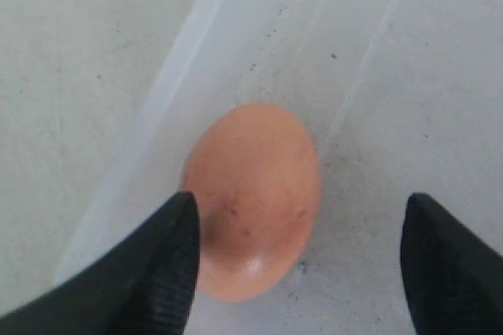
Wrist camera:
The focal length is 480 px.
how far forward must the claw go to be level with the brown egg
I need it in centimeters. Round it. about 2 cm
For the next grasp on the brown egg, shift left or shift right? left
